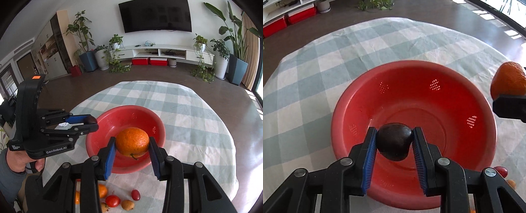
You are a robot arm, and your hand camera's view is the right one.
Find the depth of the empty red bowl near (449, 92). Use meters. approx. 0.225 m
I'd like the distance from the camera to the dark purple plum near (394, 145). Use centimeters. approx. 10.8 cm
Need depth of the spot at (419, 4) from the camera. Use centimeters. approx. 157.4 cm
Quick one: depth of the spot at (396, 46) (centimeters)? approx. 34.2 cm
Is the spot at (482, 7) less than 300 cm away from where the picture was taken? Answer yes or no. yes
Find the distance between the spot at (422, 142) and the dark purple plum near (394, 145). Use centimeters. approx. 2.0 cm
